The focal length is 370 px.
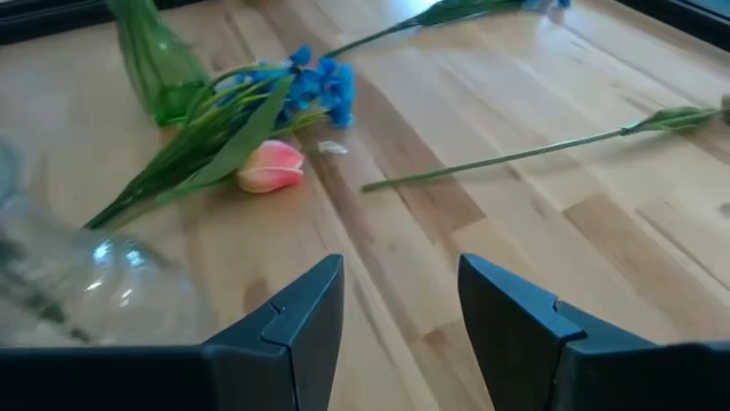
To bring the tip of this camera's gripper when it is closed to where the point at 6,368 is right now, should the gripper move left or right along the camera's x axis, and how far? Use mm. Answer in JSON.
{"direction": "left", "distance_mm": 45}

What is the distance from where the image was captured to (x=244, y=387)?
0.135ft

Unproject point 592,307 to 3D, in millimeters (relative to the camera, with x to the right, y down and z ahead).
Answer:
(122, 56, 204)

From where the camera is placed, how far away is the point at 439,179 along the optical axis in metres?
0.27

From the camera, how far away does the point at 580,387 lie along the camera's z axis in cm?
5.5

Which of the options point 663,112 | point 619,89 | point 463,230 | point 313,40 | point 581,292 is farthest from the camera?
point 313,40

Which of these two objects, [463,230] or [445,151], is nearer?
[463,230]

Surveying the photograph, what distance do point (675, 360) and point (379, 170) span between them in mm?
241

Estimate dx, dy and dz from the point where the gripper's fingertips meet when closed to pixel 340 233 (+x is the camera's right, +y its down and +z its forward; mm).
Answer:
(-32, -2, 132)

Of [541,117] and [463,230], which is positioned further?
[541,117]

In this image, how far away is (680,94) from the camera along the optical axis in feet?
1.04

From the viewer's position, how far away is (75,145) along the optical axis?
1.007 feet

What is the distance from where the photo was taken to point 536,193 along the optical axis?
256 millimetres

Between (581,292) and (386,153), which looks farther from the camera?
(386,153)

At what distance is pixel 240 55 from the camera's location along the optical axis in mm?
387

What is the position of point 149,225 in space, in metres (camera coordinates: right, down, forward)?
(-0.152, 0.012, 0.251)

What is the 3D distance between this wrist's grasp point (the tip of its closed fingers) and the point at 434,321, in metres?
0.11

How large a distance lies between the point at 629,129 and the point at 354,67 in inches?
9.50

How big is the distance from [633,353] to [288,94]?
238 mm

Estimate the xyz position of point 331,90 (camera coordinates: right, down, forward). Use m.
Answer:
(-0.033, -0.092, 0.292)

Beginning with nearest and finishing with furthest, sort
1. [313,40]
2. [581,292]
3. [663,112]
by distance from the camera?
[581,292] < [663,112] < [313,40]

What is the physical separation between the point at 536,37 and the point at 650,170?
0.643 ft

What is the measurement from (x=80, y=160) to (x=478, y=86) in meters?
0.34

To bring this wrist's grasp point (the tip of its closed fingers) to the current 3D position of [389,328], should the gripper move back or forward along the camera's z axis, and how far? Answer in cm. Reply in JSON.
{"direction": "forward", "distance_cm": 9.3}

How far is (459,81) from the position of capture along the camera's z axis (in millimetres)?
341

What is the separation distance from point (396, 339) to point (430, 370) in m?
0.02

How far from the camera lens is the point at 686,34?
1.233ft
